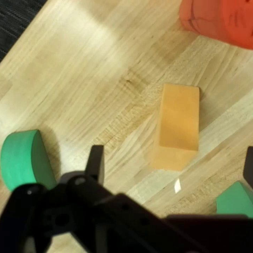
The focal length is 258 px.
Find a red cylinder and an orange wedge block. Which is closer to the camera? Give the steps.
Red cylinder: at (219, 21), depth: about 11.3 cm
Orange wedge block: at (179, 119), depth: about 25.3 cm
Comparison: 11.3 < 25.3
Closer to the camera: red cylinder
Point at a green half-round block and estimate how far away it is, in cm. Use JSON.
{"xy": [20, 158], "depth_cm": 27.6}
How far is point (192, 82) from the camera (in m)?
0.273
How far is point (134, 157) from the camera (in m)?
0.309
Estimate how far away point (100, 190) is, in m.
0.106
